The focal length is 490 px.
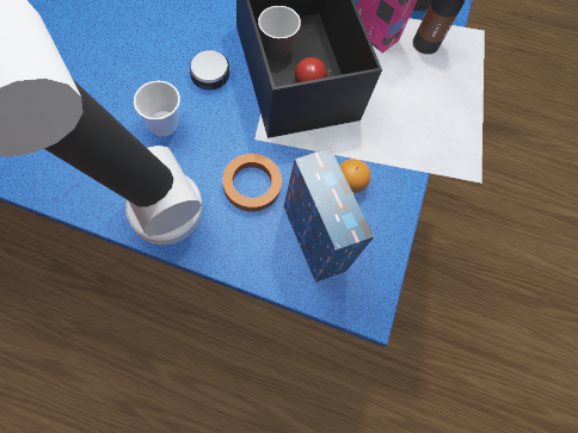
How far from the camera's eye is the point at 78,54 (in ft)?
3.381

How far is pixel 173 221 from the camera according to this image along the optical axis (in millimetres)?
837

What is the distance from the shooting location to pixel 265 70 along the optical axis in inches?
34.18

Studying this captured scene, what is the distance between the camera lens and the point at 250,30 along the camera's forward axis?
935 mm

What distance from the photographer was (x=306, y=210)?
798mm

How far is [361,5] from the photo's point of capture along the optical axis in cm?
104.8

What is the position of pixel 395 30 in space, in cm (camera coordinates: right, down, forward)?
(22.5, -39.7, 105.0)

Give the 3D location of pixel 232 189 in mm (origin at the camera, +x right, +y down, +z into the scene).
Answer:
(-109, -53, 928)

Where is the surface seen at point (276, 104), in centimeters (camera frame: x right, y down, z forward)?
(-2.4, -20.6, 88.8)

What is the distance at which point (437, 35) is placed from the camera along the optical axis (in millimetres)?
1054

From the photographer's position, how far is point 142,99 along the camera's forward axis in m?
0.933

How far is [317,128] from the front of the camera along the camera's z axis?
1.016 meters
